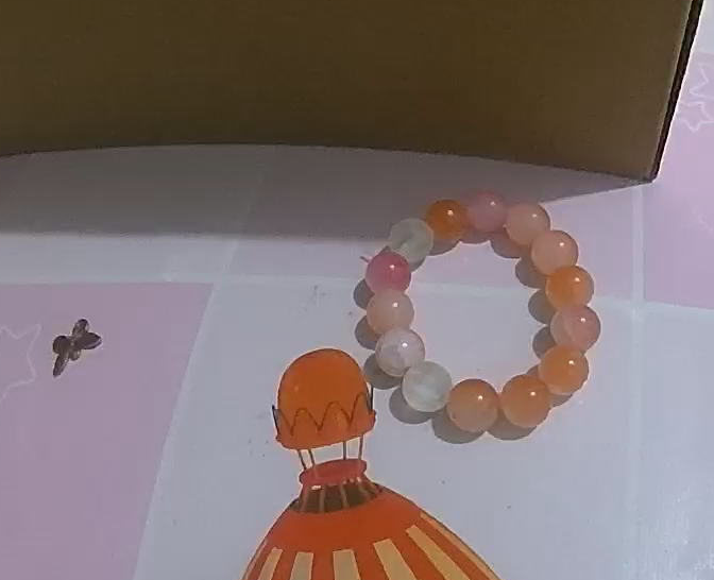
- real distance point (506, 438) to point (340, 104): 3.5in.
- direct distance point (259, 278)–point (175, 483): 2.0in.
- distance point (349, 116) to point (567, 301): 2.8in.
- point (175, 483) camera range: 5.1in.
